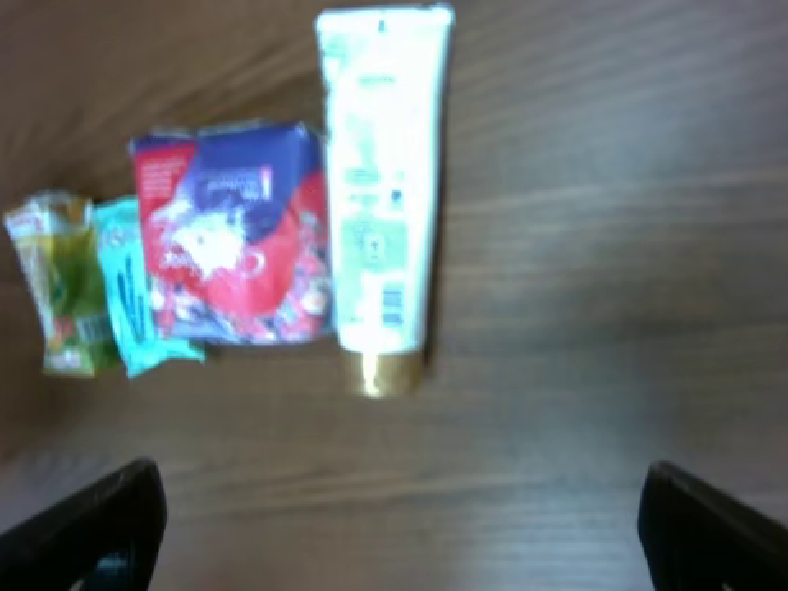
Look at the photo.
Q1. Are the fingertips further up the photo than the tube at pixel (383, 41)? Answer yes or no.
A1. No.

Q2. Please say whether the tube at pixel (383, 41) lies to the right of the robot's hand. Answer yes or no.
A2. No.

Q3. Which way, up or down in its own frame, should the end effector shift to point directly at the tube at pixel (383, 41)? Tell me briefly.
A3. The gripper should go up.

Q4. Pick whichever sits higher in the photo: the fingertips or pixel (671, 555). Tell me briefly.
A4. In the photo, the fingertips appear higher than pixel (671, 555).

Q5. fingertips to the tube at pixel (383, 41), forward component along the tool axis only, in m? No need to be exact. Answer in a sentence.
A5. Depth-wise, along the approach, the tube at pixel (383, 41) lies in front of the fingers by 0.25 meters.

